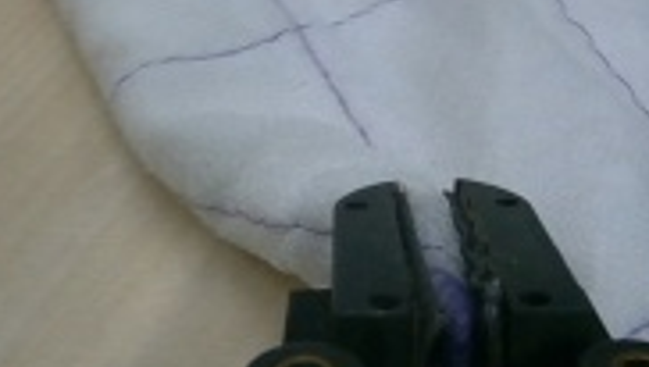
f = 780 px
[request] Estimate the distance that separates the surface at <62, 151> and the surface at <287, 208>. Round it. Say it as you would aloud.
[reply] five centimetres
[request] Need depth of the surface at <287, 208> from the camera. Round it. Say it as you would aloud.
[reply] eleven centimetres
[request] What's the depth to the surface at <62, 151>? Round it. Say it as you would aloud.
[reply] fourteen centimetres
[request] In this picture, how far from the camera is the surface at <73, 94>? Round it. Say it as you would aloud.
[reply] fourteen centimetres
